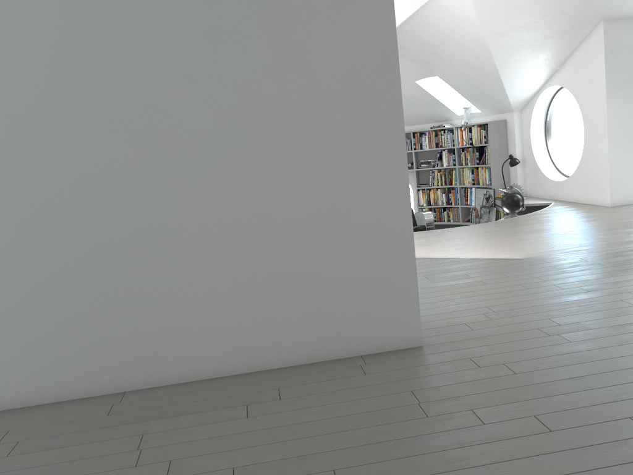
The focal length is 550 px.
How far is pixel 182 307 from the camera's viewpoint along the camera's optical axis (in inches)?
115

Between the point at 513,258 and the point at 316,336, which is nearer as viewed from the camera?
the point at 316,336

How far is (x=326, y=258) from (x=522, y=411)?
4.02 ft

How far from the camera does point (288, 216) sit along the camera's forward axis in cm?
295

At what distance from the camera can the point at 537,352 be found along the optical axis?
9.43 feet

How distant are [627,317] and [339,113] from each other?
2.09 m

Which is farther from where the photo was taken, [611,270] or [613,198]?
[613,198]

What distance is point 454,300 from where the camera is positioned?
3.93 m

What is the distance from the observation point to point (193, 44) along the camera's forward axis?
9.13 feet

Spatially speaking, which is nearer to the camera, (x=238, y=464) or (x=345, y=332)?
(x=238, y=464)

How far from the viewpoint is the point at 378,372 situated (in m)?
2.84

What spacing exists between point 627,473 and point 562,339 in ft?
4.08

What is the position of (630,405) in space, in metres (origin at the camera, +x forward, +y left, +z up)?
(2.24, -1.28, -0.75)

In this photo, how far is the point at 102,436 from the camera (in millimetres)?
2461

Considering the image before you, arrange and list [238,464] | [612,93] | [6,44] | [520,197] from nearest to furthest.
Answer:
[238,464] → [6,44] → [612,93] → [520,197]

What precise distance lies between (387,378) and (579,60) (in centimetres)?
669

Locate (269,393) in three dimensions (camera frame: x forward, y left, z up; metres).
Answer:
(2.72, 0.23, -0.86)

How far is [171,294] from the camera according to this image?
2910mm

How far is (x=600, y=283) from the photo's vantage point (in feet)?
13.0

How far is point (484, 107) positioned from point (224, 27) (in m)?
8.01

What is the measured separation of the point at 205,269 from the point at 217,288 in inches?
4.9

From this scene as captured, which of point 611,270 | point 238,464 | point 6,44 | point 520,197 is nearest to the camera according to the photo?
point 238,464

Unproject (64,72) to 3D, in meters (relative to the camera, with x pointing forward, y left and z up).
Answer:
(2.72, 1.25, 0.74)
